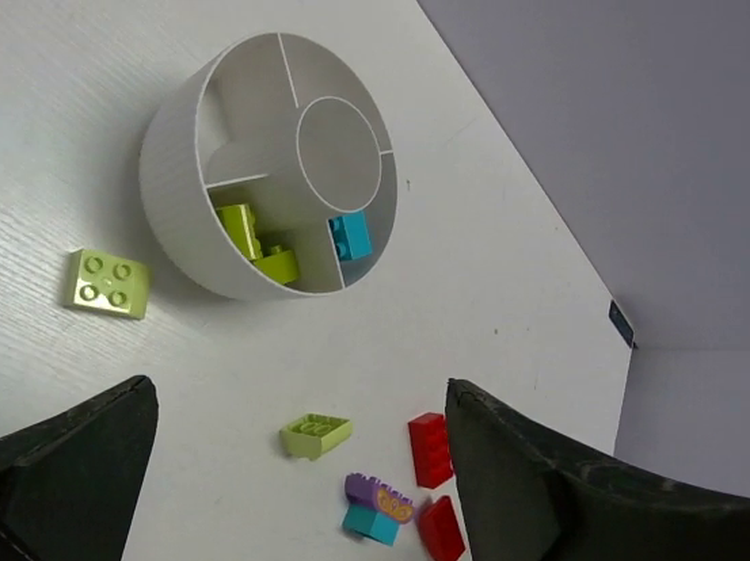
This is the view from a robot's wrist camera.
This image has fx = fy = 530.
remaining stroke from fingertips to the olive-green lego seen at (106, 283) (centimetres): 12.7
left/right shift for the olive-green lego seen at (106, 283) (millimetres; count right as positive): -115
